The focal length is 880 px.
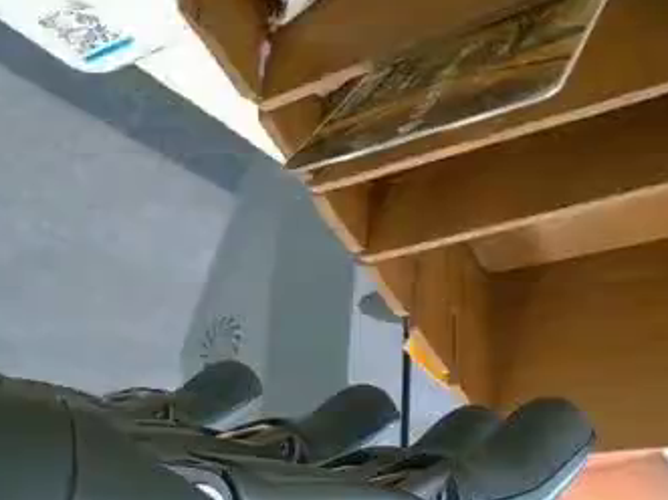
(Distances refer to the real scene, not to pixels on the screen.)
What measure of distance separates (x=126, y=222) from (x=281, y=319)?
98.4 cm

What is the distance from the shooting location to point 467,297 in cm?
27.8

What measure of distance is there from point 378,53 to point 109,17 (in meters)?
0.108

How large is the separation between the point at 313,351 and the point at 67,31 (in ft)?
3.830

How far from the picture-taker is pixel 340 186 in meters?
0.217

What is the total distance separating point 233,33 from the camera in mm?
202

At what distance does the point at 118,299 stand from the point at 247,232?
1408mm

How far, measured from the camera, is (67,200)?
2.133m

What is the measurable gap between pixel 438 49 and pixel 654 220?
11.4cm

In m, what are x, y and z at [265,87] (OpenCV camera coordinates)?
(-0.016, -0.039, 0.206)

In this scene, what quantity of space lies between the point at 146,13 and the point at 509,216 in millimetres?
125

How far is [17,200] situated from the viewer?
214.9 cm

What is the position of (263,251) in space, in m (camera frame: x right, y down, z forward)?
(-0.113, 0.000, 1.401)

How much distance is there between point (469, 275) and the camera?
0.283 metres

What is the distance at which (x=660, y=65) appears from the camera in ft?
0.570

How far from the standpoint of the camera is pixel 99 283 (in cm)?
262.3

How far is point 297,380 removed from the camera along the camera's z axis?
1369mm

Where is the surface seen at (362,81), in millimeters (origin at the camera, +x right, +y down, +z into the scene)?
(6, -36, 187)
